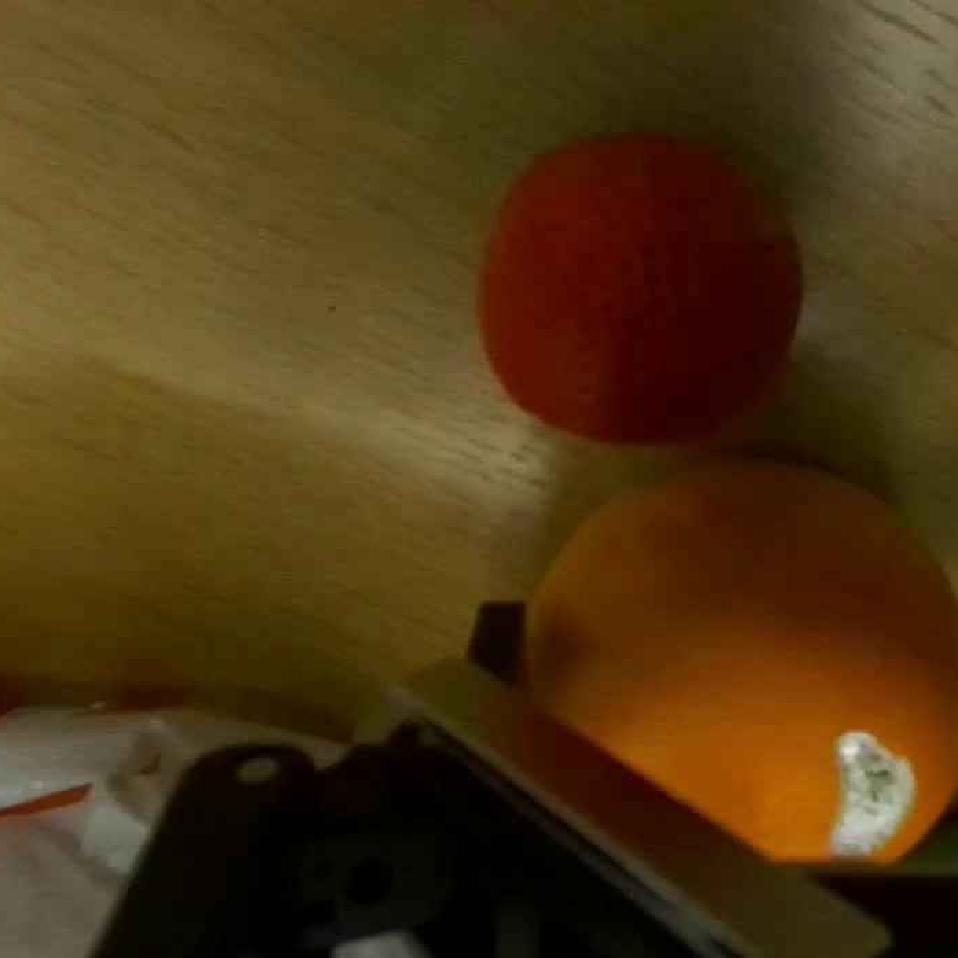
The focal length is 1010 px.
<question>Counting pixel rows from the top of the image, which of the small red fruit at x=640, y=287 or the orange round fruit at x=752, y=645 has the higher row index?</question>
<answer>the orange round fruit</answer>
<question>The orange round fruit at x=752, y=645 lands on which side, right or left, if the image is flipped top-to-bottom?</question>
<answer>right</answer>
